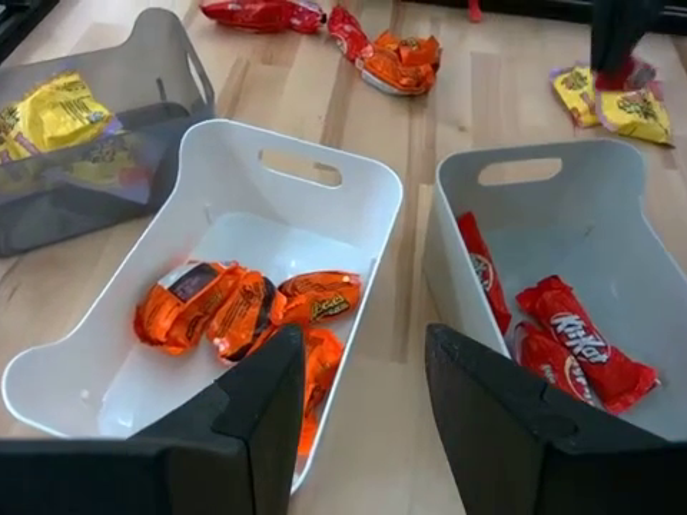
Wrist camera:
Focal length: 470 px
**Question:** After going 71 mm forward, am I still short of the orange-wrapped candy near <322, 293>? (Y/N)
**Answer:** Y

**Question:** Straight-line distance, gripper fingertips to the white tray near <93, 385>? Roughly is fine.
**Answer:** My estimate: 209 mm.

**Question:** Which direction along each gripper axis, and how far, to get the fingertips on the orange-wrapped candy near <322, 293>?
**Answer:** Move 12 mm left, 61 mm down and 166 mm forward.

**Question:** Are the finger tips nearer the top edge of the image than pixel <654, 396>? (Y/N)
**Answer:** Y.

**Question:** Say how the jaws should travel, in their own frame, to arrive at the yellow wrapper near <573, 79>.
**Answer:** In the end effector's own frame, reaching the yellow wrapper near <573, 79> takes a move of 224 mm right, 69 mm up and 374 mm forward.

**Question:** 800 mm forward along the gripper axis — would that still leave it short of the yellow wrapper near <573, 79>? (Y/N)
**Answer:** N

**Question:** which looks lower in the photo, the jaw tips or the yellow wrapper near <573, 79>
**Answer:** In the photo, the jaw tips appear lower than the yellow wrapper near <573, 79>.

